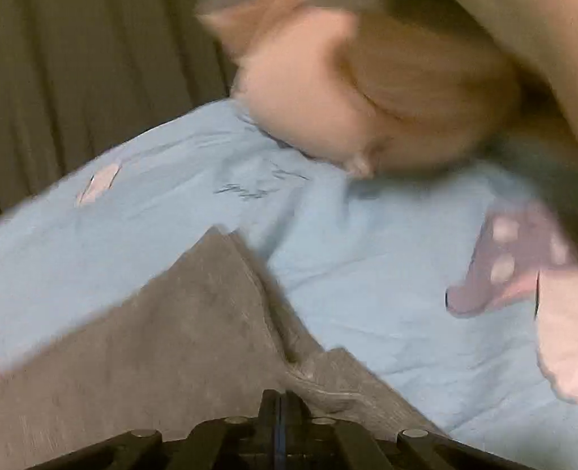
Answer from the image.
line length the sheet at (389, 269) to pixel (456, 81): 130 millimetres.
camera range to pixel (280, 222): 254 millimetres.
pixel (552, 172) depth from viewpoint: 251 millimetres.
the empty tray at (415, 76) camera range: No empty tray in this image.
